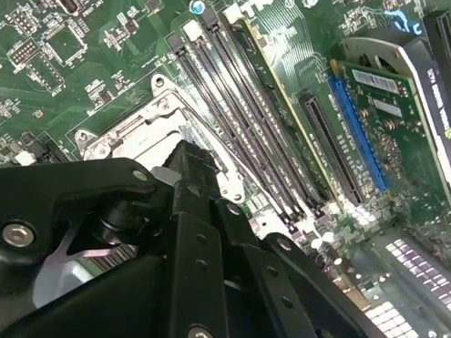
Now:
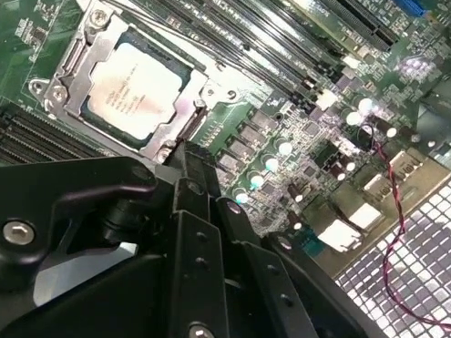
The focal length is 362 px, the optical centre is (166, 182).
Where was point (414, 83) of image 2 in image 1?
[361, 230]
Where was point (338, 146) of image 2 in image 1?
hidden
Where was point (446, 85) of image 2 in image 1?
[381, 238]
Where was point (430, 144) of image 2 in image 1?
[357, 276]
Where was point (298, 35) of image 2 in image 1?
[302, 173]
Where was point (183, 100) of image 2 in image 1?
hidden
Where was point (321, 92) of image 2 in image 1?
[304, 220]
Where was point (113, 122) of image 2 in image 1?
hidden
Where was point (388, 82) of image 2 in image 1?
[346, 223]
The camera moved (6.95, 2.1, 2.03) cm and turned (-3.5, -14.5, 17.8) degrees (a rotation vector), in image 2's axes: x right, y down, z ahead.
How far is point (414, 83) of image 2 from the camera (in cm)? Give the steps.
In image 1: (361, 230)
Lens distortion: small
Without the rotation = (361, 230) rotated by (3.5, 14.5, -17.8) degrees = (503, 125)
Parallax in x = 503 - 414 = 89 px
Pixels from centre = 503 - 166 = 337 px
Depth = (focal length · move right - pixels from centre · move ahead) / parallax = (362 · 6.95 - 337 · 2.03) / 89 = (2515.9 - 684.11) / 89 = 1831.79 / 89 = 20.6 cm
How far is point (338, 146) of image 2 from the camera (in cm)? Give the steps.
In image 1: hidden, so can't triangulate
Depth ≈ 22.2 cm
